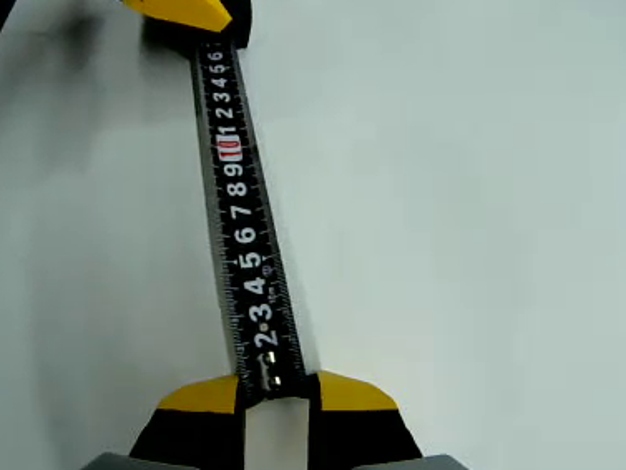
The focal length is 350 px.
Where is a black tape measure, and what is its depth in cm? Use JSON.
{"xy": [249, 271], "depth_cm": 11.9}
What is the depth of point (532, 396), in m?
0.11
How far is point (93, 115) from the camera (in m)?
0.16
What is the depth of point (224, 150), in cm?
13.8
